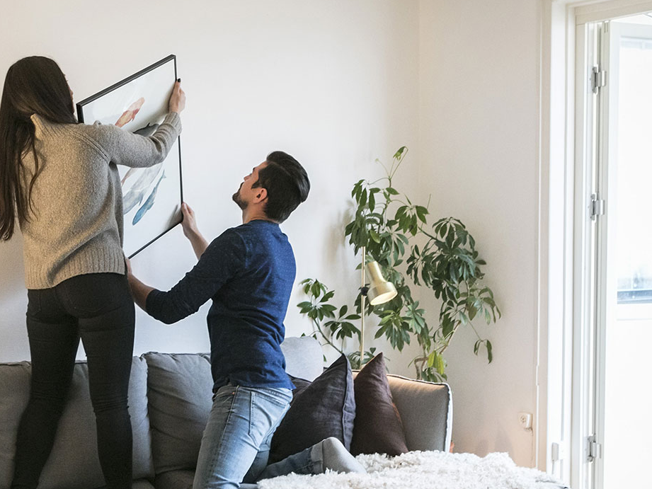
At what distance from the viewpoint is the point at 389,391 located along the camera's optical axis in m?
3.20

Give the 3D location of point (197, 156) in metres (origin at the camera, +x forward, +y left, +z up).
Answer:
(3.55, 0.52, 0.36)

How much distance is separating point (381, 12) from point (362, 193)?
0.94 meters

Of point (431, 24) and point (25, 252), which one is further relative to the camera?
point (431, 24)

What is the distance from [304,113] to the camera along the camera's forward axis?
398 cm

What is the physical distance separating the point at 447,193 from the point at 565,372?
40.4 inches

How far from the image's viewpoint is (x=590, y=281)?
165 inches

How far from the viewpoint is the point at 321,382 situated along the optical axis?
3063 millimetres

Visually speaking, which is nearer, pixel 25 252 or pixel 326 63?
pixel 25 252

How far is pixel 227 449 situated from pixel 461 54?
2.59 meters

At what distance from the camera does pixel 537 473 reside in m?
2.87

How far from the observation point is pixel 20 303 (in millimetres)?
3022

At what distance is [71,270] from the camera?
257 cm

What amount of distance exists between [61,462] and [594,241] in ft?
8.68

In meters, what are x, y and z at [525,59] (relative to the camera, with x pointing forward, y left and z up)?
(4.16, -0.91, 0.85)

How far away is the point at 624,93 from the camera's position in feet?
13.8

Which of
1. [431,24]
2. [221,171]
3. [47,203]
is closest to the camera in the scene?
[47,203]

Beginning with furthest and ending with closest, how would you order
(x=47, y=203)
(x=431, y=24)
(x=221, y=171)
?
(x=431, y=24) → (x=221, y=171) → (x=47, y=203)

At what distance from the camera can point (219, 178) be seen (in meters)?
3.63

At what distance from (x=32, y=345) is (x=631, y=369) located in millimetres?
2790

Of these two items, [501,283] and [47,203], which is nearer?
[47,203]

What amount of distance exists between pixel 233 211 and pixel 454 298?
1.17 meters

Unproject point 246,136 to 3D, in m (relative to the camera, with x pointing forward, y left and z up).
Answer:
(3.73, 0.34, 0.46)
